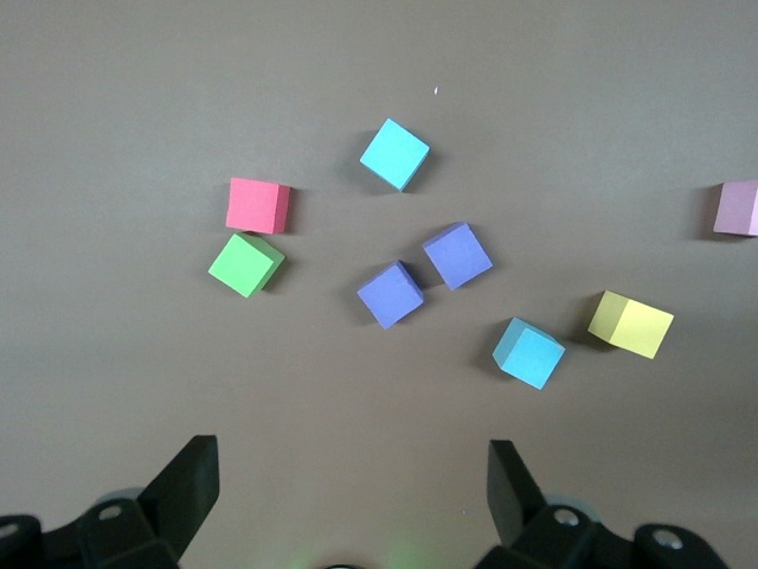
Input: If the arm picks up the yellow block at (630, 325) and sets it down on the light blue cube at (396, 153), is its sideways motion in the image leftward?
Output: yes
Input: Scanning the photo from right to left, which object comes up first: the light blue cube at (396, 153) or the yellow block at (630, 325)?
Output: the yellow block
